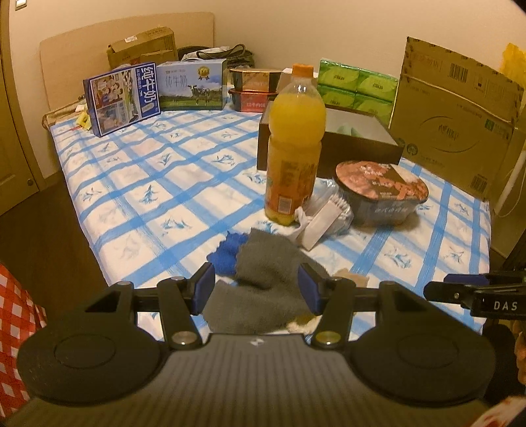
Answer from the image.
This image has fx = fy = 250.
Query: After a quarter turn to the left, which edge would the large cardboard box at pixel (127, 51) be closer to, the top or bottom?
Result: Bottom
Query: Would someone who claims the large cardboard box at pixel (127, 51) lies right of the image centre be mistaken?
Result: Yes
